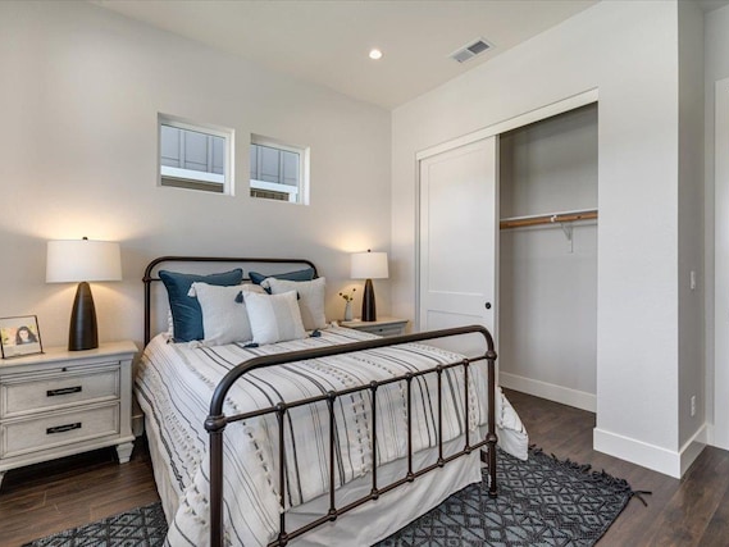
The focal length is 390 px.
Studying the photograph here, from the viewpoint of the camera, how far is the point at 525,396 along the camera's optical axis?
3.63 metres

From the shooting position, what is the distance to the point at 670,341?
220cm

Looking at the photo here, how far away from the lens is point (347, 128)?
13.0 feet

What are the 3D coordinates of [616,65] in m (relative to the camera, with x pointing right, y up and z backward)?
(1.62, 1.33, -2.43)

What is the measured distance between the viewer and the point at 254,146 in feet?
11.4

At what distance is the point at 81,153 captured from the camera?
105 inches

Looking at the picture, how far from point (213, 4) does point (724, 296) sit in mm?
3896

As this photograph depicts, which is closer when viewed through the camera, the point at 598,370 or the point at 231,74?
the point at 598,370

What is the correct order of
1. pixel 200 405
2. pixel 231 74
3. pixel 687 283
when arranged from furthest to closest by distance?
pixel 231 74
pixel 687 283
pixel 200 405

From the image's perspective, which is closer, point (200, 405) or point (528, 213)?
point (200, 405)

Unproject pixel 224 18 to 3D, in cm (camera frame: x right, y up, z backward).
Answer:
(-98, 181, -278)

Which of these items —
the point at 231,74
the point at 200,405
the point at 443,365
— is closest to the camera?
the point at 200,405

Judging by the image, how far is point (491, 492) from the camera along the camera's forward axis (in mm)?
1979

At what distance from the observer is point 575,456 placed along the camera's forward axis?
2421 mm

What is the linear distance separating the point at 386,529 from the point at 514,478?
0.90 m

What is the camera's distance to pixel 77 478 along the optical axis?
89.8 inches

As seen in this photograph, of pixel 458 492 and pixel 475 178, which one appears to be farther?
pixel 475 178

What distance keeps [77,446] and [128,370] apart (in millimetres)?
467

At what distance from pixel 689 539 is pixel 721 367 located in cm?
138

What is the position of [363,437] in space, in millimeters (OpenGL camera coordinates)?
(-3, -671, -1589)

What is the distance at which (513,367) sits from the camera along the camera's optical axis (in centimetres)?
388

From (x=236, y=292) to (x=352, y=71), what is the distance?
2.24 m

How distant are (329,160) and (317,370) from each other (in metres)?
2.61
